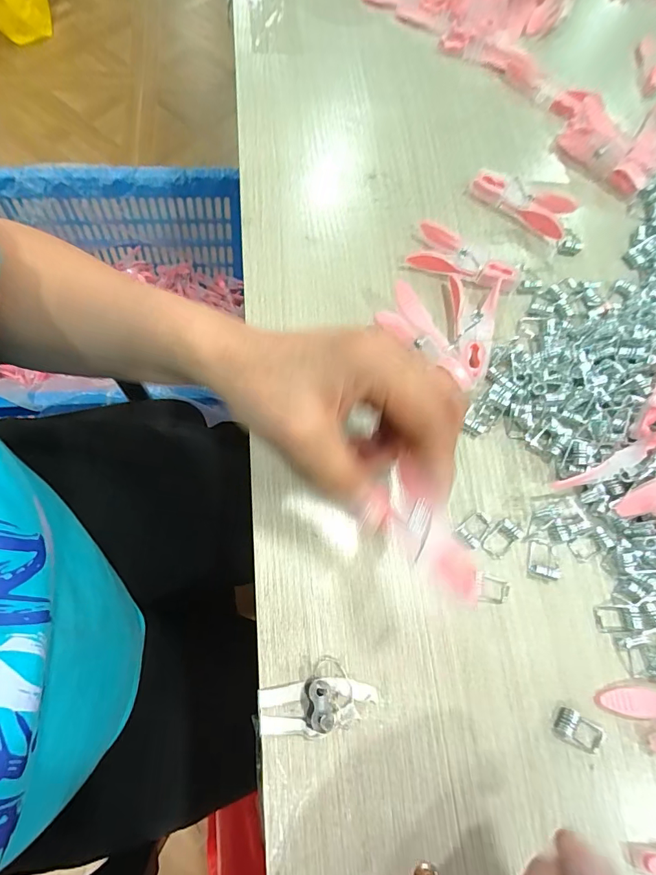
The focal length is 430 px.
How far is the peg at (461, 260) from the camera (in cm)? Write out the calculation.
Edges: (407, 256), (515, 286)
Actual size ≈ 8.0 cm
Apparent size = √((515 − 407)² + (286 − 256)²) = 112 px
Distance = focal length × actual size ÷ apparent size = 430 × 8.0 ÷ 112 = 30.7 cm
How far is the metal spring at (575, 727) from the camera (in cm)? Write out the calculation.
Edges: (553, 716), (601, 744)
Actual size ≈ 2.9 cm
Apparent size = √((601 − 553)² + (744 − 716)²) = 56 px
Distance = focal length × actual size ÷ apparent size = 430 × 2.9 ÷ 56 = 22.3 cm
